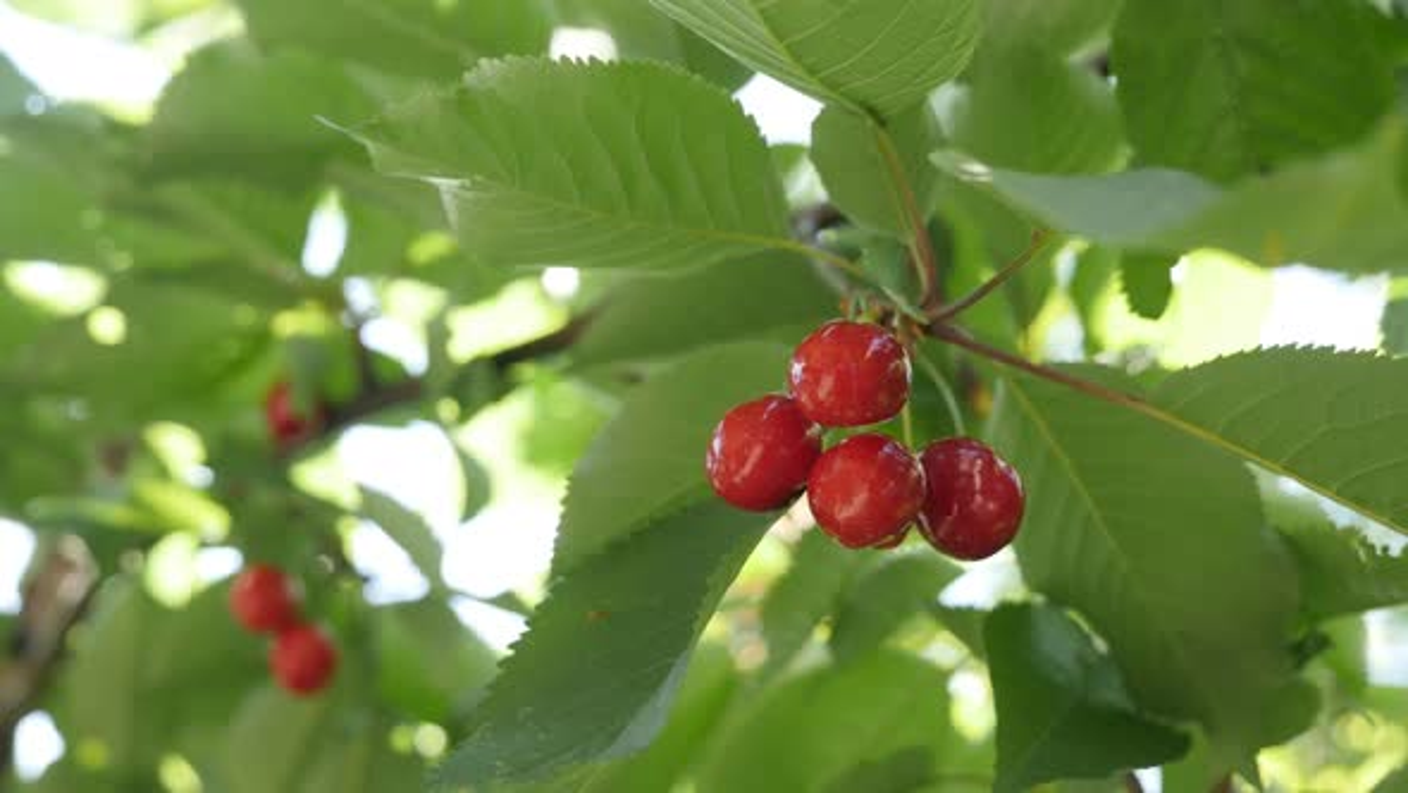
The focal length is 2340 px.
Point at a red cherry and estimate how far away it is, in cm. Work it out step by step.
Position in the image: (970, 500)
Endpoints: (953, 438), (984, 557)
Span in pixels = sqrt((984 - 953)**2 + (557 - 438)**2) = 123 px
True span ~ 2.1 cm
Depth = focal length * true span / span in pixels = 2340 * 2.1 / 123 = 40.0 cm
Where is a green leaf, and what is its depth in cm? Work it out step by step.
Position in the image: (588, 168)
Endpoints: (354, 134), (779, 192)
Span in pixels = sqrt((779 - 354)**2 + (192 - 134)**2) = 429 px
True span ~ 7.2 cm
Depth = focal length * true span / span in pixels = 2340 * 7.2 / 429 = 39.3 cm
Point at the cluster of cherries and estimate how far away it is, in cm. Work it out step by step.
Position in the image: (867, 459)
Endpoints: (740, 404), (1020, 521)
Span in pixels = sqrt((1020 - 740)**2 + (521 - 404)**2) = 303 px
True span ~ 5.1 cm
Depth = focal length * true span / span in pixels = 2340 * 5.1 / 303 = 39.4 cm
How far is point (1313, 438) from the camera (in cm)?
40.7
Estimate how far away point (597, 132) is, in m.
0.39
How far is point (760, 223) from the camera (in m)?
0.42
